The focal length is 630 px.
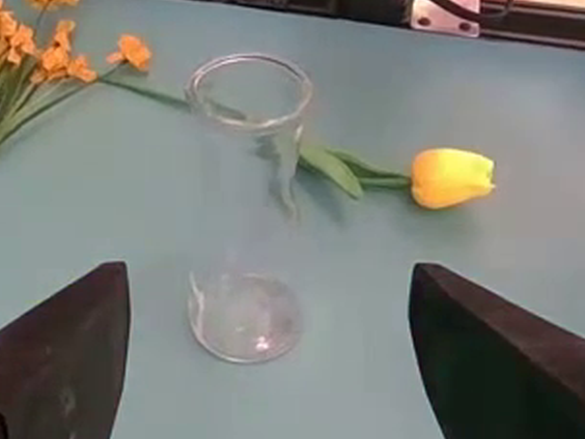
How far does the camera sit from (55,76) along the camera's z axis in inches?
17.33

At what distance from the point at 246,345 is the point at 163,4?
11.70 inches

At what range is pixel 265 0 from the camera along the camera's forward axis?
498 millimetres

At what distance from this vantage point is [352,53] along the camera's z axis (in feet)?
1.56

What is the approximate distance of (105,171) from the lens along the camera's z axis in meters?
0.39

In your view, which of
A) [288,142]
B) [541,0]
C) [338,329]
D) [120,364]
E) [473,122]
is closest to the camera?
[120,364]

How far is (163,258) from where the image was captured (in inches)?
13.59

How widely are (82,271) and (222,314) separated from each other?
8.3cm

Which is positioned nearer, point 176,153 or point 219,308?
point 219,308

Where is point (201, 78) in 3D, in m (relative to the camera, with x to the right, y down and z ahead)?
(-0.033, -0.051, 0.224)

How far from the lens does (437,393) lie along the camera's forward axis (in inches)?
3.89

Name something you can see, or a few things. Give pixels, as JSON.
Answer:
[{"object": "empty clear vase", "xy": [246, 204]}]

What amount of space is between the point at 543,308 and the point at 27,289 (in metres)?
0.27

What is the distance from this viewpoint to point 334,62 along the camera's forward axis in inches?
18.43

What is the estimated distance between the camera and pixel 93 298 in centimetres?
8.7

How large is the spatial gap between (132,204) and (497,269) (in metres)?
0.21

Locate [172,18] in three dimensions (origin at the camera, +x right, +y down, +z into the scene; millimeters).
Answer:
(-94, -157, 475)

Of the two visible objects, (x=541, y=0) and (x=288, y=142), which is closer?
(x=288, y=142)
